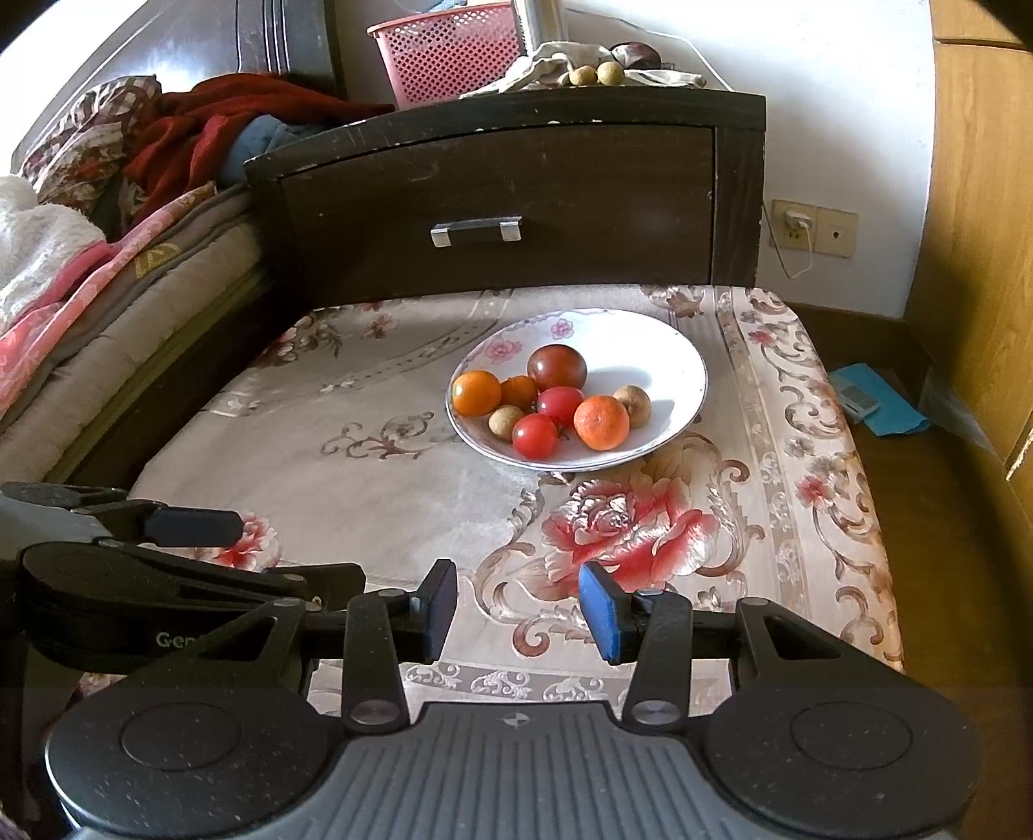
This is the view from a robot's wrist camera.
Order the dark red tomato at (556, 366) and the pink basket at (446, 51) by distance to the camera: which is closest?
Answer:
dark red tomato
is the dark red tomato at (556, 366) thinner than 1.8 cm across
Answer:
Nope
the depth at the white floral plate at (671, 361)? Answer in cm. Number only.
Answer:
34.1
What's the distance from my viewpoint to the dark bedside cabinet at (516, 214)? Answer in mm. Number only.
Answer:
423
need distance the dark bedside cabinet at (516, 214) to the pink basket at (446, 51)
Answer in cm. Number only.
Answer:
32.2
